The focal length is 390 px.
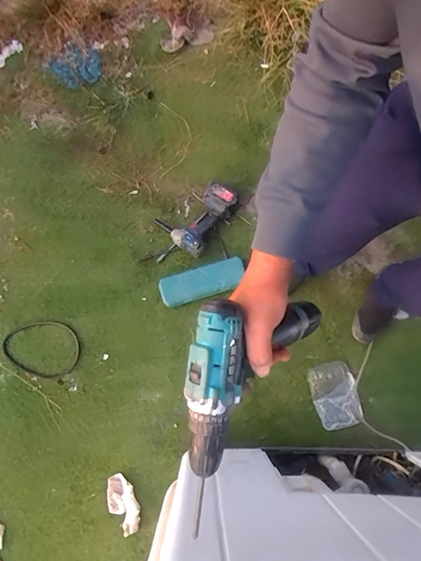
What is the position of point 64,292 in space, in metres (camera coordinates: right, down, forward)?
(-0.505, 0.042, 1.328)

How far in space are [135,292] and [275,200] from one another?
0.98m

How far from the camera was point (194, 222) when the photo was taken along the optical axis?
1416mm

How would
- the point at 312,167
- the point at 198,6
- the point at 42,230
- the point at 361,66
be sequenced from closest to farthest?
the point at 361,66, the point at 312,167, the point at 42,230, the point at 198,6

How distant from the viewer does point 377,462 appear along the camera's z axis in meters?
1.10

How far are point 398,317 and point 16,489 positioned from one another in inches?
53.48

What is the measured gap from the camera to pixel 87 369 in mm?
1284

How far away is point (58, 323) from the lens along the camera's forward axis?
1309mm

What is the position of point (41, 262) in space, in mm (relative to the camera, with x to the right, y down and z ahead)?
(-592, -64, 1345)

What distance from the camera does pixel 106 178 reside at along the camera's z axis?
1436 mm

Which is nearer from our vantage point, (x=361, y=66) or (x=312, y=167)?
(x=361, y=66)

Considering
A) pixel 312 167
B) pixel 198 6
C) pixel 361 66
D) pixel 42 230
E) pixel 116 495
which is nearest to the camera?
pixel 361 66

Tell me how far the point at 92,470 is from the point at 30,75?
1.50m

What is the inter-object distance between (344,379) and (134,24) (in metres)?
1.55

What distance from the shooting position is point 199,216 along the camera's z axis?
142.1 centimetres

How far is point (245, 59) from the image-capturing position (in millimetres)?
1481

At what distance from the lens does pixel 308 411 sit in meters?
1.29

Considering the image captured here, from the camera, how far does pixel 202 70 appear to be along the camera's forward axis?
149.1cm

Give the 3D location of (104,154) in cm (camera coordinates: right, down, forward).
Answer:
(-40.2, -47.5, 145.8)

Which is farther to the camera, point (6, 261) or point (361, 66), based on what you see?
point (6, 261)

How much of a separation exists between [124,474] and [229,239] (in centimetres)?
84.1

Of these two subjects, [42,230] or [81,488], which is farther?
[42,230]

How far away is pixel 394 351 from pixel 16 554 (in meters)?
1.36
